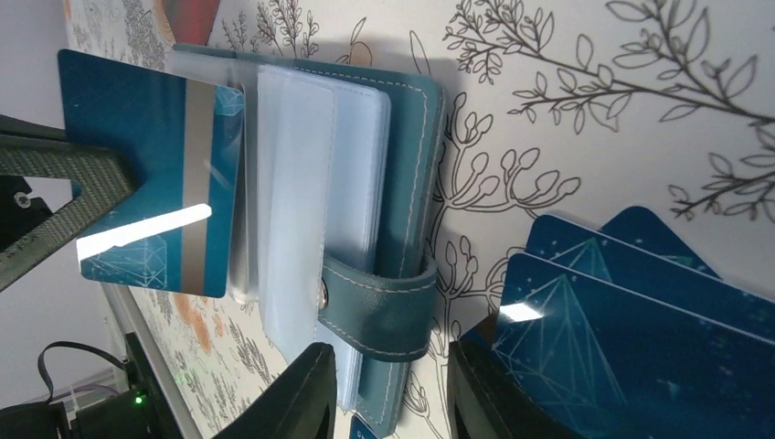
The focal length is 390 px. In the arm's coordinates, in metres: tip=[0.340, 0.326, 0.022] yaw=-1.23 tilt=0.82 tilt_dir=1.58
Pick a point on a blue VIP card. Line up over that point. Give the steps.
Blue VIP card: at (141, 112)
Where the gripper would land: (397, 362)
Error right in the picture ≈ -0.091 m
Error up in the picture ≈ 0.064 m
Picture right, in the arm's axes = (cos(yaw), sin(yaw)) = (cos(-1.23), sin(-1.23)) = (0.334, -0.942)
Picture up, in the arm's axes = (-sin(yaw), cos(yaw)) = (0.942, 0.334)
Move = error right · picture right + error up · picture up = -0.091 · (0.334, -0.942) + 0.064 · (0.942, 0.334) = (0.030, 0.107) m
Target = tip + move = (0.340, 0.326) + (0.030, 0.107) = (0.370, 0.433) m
Length of the move = √(0.030² + 0.107²) = 0.111 m
Already lined up (within 0.02 m)? 0.111 ≥ 0.02, so no
